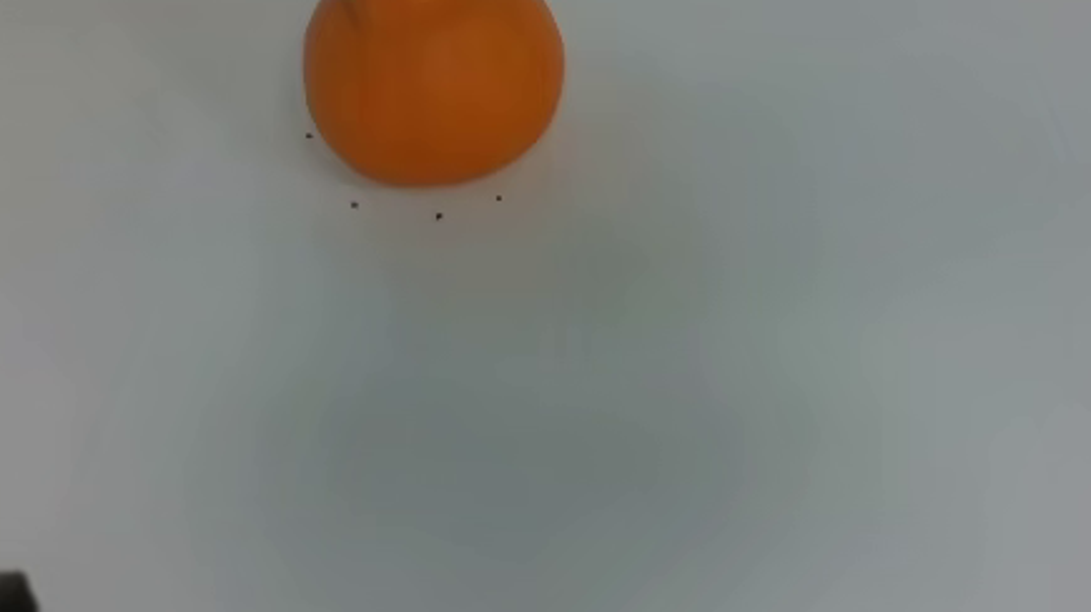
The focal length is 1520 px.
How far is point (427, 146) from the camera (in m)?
0.480
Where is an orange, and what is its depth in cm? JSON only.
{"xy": [435, 66], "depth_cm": 46.4}
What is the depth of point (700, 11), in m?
0.581
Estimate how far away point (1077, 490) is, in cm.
43.2
